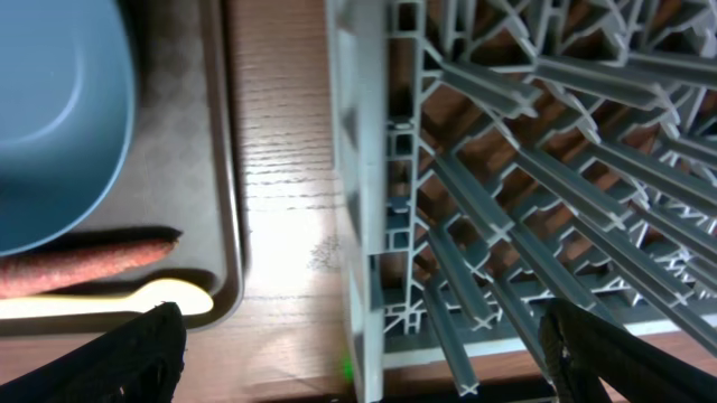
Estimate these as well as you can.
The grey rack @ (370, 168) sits 2 inches from the gripper's fingertips.
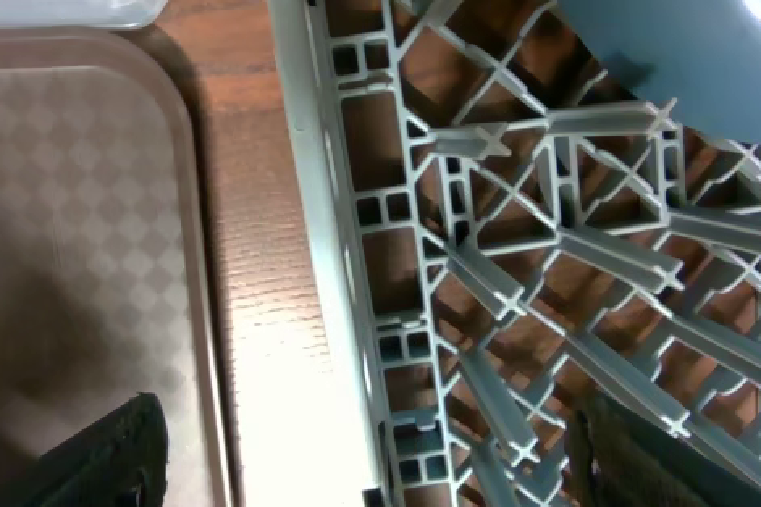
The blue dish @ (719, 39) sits 6 inches from the gripper's fingertips.
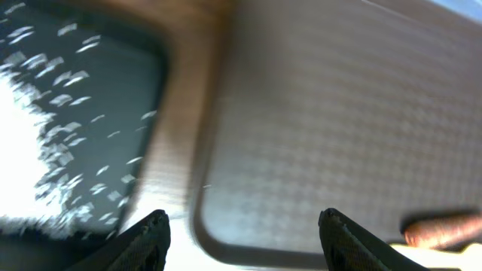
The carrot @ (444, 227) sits 12 inches from the gripper's fingertips.
